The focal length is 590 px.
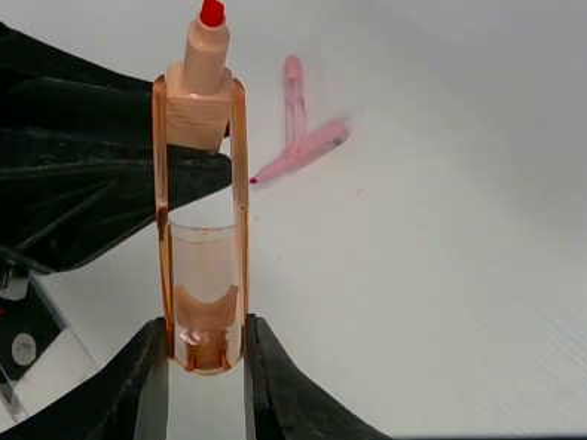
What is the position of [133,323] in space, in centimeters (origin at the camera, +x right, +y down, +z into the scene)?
(-13.4, 8.6, 47.6)

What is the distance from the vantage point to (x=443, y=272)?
0.391 meters

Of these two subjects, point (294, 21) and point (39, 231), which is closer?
point (39, 231)

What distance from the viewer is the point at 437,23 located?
16.65 inches

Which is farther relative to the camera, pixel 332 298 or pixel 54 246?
pixel 332 298

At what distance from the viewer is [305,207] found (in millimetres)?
436

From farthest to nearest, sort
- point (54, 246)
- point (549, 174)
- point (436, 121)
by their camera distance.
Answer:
point (436, 121) → point (549, 174) → point (54, 246)

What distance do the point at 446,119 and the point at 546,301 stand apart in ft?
0.435

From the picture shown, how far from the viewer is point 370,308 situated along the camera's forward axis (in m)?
0.404

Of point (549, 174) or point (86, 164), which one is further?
point (549, 174)

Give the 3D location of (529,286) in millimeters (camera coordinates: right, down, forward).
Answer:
(142, 41, 371)

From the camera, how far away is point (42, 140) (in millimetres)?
171

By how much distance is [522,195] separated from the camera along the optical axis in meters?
0.382

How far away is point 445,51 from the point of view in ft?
1.370

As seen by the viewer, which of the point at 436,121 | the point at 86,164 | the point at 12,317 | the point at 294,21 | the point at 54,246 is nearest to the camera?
the point at 86,164

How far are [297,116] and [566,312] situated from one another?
22.4cm

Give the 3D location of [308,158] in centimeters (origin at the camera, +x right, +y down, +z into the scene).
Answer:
(1.0, -4.4, 43.4)

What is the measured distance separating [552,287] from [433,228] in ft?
0.259

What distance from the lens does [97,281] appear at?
1.634 feet

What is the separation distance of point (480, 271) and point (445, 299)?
28mm

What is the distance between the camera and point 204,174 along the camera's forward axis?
18.4cm

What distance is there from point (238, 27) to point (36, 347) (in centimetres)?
33.1

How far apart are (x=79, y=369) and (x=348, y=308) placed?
24.4 centimetres
